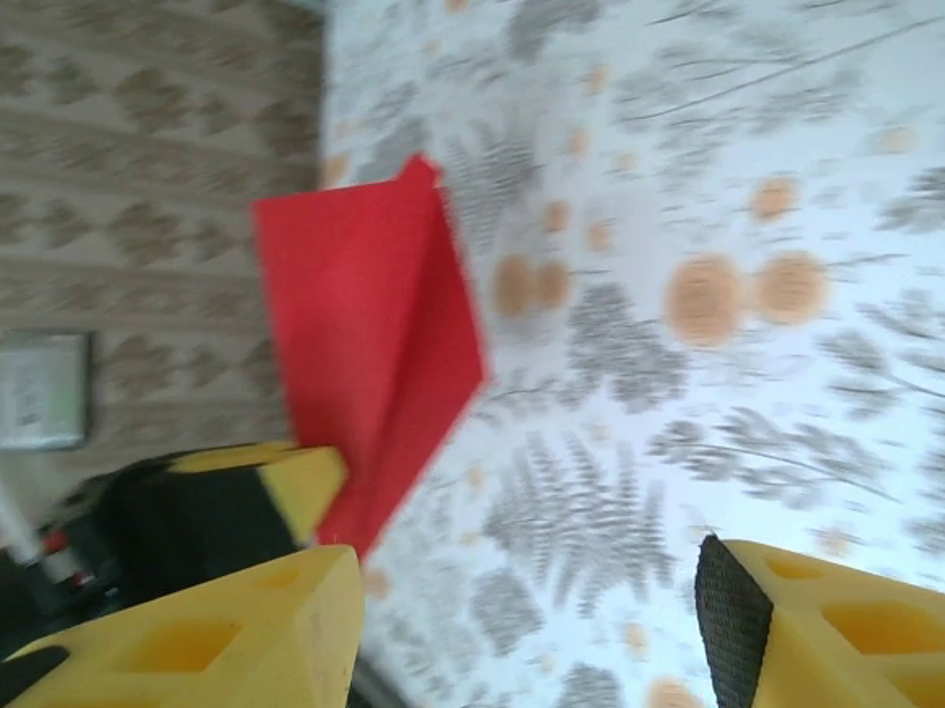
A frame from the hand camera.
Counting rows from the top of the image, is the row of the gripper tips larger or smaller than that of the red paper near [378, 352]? larger
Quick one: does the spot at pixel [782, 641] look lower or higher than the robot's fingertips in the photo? lower
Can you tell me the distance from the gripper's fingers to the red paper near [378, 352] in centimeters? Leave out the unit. 19.8
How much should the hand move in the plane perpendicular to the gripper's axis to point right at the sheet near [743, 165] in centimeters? right 9.4, up 2.0
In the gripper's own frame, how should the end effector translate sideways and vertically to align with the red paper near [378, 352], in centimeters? left 6.4, down 5.5
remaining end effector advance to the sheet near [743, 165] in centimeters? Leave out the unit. 20.6
